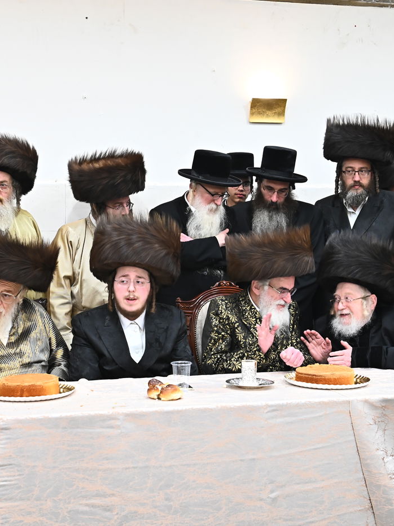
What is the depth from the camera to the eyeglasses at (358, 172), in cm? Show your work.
Edges: (341, 171), (371, 172)
Physical span parallel to the image plane ~ 14.2 cm
Span in the image = sqrt((371 - 341)**2 + (172 - 171)**2) = 30 px
Focal length ~ 880 px
Distance = focal length * physical span / span in the image = 880 * 14.2 / 30 = 416.5 cm
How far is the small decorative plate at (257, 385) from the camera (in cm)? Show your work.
Edges: (225, 383), (273, 383)
Physical span parallel to the image plane ~ 16.5 cm
Span in the image = 273 - 225 = 48 px
Distance = focal length * physical span / span in the image = 880 * 16.5 / 48 = 302.5 cm
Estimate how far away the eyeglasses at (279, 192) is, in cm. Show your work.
Edges: (261, 188), (289, 191)
Physical span parallel to the image plane ~ 14.0 cm
Span in the image = sqrt((289 - 261)**2 + (191 - 188)**2) = 28 px
Distance = focal length * physical span / span in the image = 880 * 14.0 / 28 = 440.0 cm
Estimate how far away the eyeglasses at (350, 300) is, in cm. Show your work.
Edges: (330, 301), (372, 294)
Physical span parallel to the image plane ~ 17.6 cm
Span in the image = sqrt((372 - 330)**2 + (301 - 294)**2) = 43 px
Distance = focal length * physical span / span in the image = 880 * 17.6 / 43 = 360.2 cm
